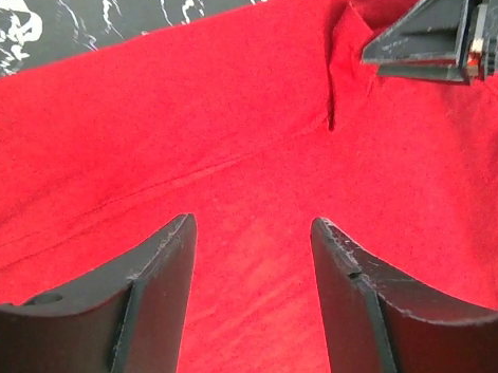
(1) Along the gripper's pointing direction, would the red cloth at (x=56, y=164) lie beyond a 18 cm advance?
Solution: No
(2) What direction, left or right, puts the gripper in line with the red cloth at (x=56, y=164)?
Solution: Left
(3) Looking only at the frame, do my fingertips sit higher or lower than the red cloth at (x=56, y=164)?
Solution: Lower
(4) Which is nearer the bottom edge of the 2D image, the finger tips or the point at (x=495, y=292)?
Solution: The point at (x=495, y=292)
